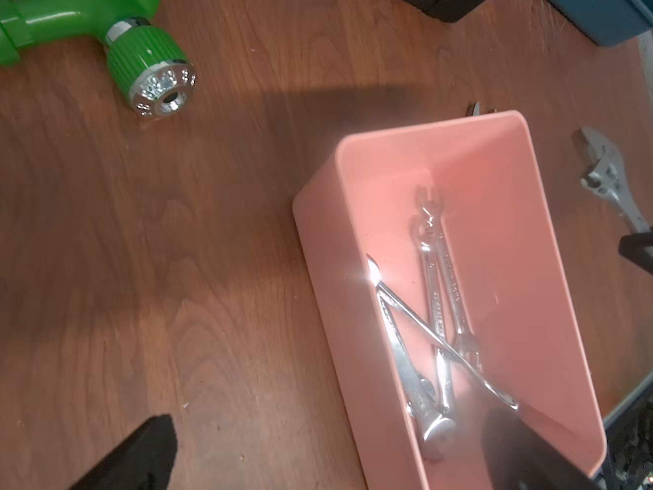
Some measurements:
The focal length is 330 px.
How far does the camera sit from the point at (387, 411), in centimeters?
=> 17.4 centimetres
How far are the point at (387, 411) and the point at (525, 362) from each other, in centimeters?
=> 15.9 centimetres
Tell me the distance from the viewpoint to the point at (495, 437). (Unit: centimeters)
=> 8.9 centimetres
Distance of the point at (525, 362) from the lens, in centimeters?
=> 26.6 centimetres
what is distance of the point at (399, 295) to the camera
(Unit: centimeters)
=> 26.3 centimetres
